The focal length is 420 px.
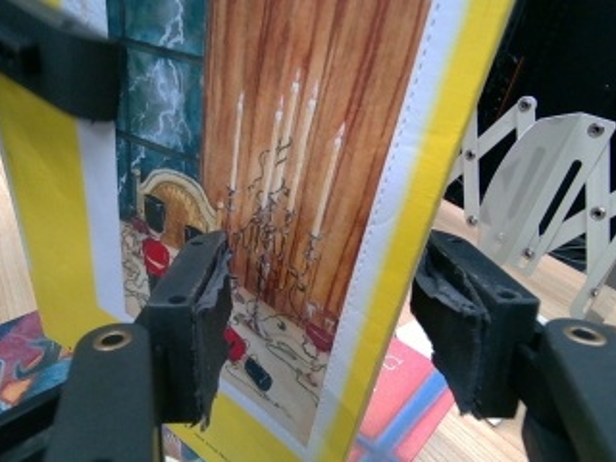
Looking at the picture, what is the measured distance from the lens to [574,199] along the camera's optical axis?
32.7 centimetres

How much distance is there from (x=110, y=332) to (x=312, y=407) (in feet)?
0.235

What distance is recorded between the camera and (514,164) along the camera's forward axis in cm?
30.9

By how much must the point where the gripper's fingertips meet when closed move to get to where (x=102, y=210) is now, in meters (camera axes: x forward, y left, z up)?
(0.027, 0.073, 0.014)

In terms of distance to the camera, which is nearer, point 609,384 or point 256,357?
point 609,384

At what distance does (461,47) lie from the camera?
0.235 feet

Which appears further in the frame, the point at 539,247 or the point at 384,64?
the point at 539,247

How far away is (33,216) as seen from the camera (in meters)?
0.158

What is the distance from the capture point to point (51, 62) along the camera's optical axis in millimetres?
102

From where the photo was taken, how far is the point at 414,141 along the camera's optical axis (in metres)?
0.082

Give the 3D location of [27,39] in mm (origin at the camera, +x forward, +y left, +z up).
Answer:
(101, 70, 48)

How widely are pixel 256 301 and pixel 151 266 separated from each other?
4.5 centimetres

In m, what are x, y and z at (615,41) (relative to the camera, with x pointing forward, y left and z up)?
(1.398, -0.992, 0.615)

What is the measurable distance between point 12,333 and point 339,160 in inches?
7.06

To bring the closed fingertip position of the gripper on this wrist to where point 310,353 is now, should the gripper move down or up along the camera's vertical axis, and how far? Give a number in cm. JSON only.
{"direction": "down", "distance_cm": 2.7}

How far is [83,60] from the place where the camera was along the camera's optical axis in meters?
0.100

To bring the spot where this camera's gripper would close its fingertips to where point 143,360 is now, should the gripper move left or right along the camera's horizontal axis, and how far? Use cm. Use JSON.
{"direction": "left", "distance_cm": 2.8}

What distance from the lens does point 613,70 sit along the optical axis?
4.581ft

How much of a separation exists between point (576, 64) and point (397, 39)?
183.8 centimetres

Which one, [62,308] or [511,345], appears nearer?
[511,345]

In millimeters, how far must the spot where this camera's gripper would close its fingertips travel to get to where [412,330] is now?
217

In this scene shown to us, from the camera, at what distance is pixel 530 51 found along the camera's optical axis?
1.803 metres

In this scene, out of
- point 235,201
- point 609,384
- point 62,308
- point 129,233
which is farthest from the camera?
point 62,308

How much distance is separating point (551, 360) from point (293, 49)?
75 mm

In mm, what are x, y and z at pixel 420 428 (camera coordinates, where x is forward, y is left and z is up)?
(174, -46, -81)

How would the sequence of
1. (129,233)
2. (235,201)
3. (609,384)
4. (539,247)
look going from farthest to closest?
(539,247) → (129,233) → (235,201) → (609,384)

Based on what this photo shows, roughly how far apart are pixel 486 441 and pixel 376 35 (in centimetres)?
24.2
